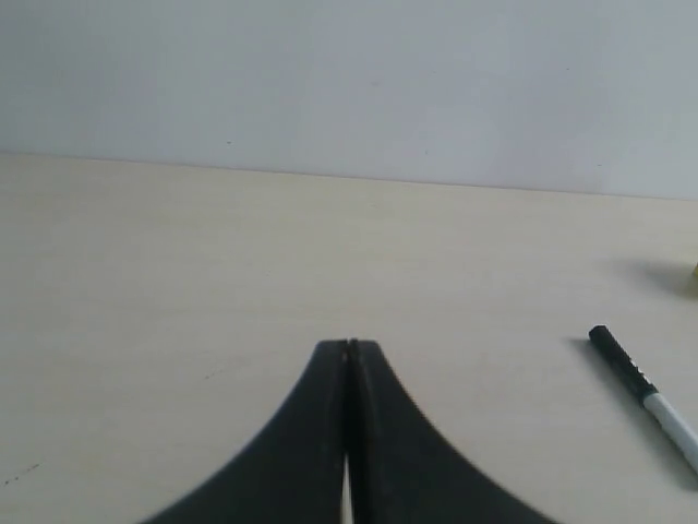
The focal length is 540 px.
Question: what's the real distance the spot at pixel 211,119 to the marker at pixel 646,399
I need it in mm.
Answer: Close to 524 mm.

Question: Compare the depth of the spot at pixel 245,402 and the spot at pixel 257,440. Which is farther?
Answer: I'd go with the spot at pixel 245,402.

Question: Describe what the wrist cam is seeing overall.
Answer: A pale, wood-toned tabletop with a few dark scuffs fills most of the view, with a plain light wall behind it. Dark gripper fingers come in at the bottom centre, and a marker with a black cap and a light body lies toward the lower right. A small yellowish object is mostly cut off at the right edge.

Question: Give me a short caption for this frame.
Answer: Gripper over a mostly bare tabletop

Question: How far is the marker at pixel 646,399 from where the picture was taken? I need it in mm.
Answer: I'd say 395 mm.

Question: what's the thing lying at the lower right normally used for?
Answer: It looks like a marker, which is used for writing or drawing.

